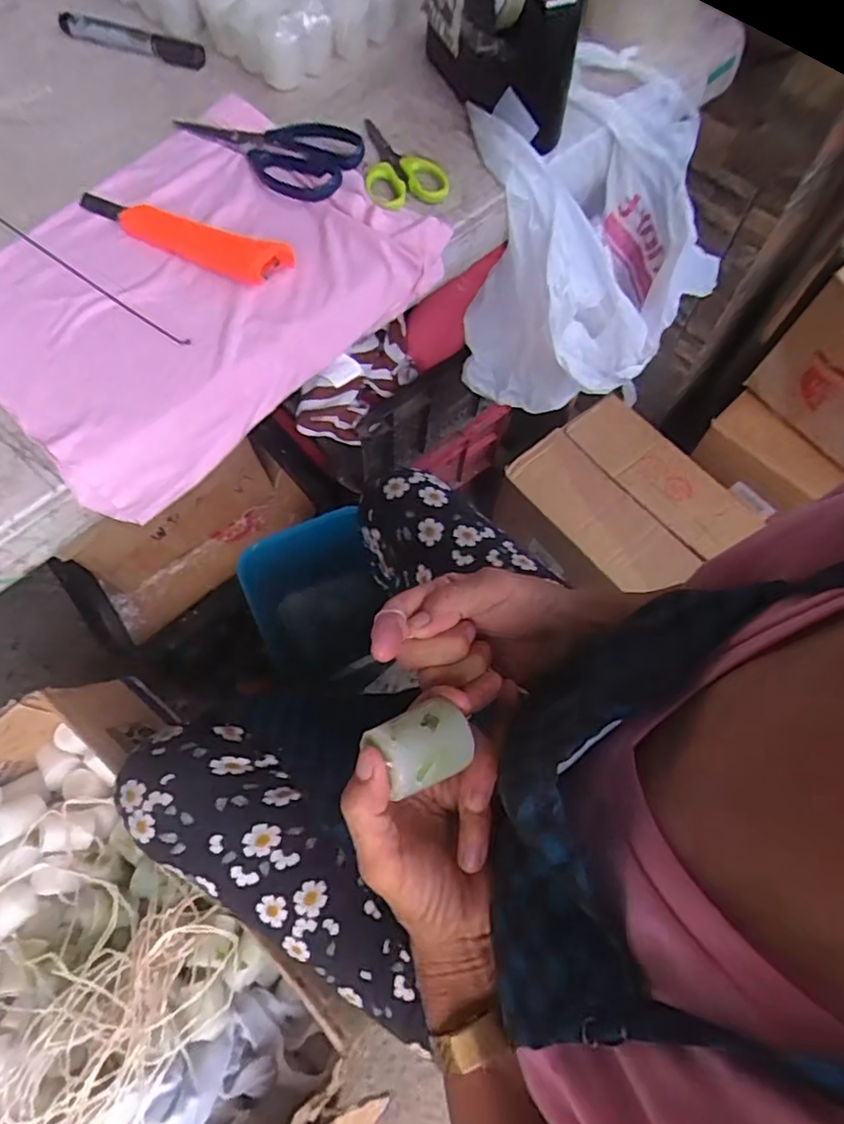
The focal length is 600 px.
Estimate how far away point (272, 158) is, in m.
0.47
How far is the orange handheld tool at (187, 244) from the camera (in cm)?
44.0
